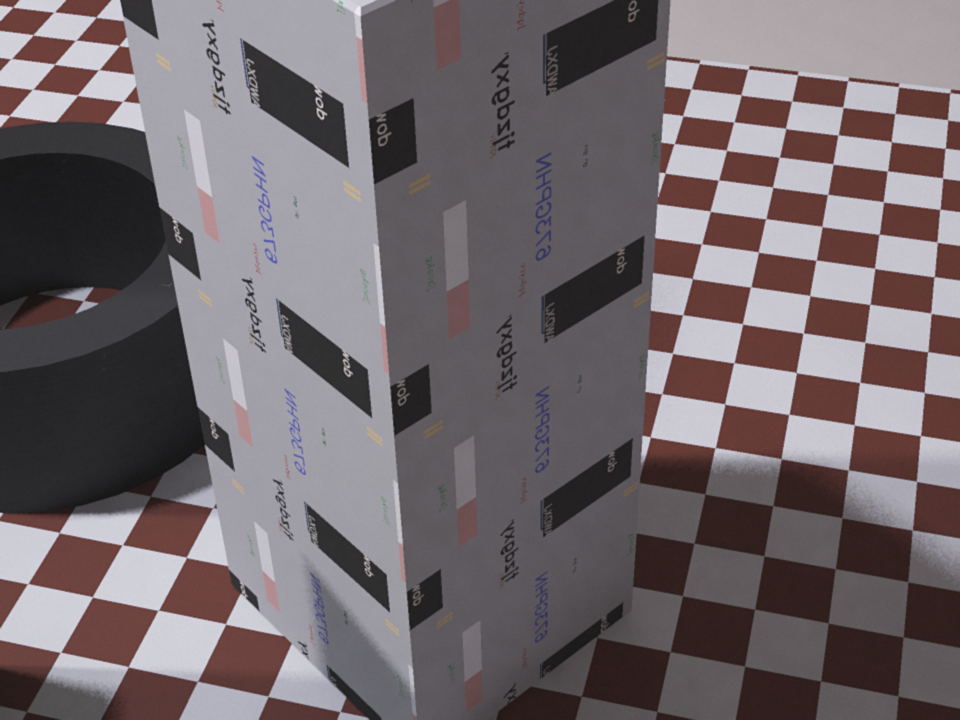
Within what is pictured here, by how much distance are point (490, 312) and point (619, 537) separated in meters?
0.094

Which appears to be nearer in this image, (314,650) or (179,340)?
(314,650)

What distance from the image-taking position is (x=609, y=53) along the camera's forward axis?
0.873 ft

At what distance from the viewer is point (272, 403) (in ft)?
1.028

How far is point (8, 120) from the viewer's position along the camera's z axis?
0.544 m

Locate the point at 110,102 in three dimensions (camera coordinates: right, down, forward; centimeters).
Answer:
(-12.8, -8.9, 55.1)

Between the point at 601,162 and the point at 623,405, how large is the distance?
0.213 ft

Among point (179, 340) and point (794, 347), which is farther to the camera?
point (794, 347)

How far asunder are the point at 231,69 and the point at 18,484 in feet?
0.577

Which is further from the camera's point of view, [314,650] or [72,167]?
[72,167]

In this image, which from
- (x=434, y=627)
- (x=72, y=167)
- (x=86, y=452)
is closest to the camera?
(x=434, y=627)

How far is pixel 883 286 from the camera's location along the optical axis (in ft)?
1.530

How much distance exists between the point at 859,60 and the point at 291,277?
1.553 m

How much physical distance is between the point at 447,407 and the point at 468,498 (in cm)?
2.7

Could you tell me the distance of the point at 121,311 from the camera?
0.390 meters

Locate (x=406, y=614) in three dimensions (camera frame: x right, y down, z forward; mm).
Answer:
(-14, 50, 311)

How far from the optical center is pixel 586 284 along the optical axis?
295mm

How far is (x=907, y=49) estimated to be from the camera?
68.88 inches

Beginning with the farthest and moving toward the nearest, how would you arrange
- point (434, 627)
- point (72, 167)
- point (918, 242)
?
point (918, 242) → point (72, 167) → point (434, 627)

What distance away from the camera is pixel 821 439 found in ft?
1.376

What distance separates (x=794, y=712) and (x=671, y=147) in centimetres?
22.4

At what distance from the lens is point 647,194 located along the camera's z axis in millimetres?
294

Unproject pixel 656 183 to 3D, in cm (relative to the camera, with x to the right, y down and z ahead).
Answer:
(3.3, -3.3, 29.5)
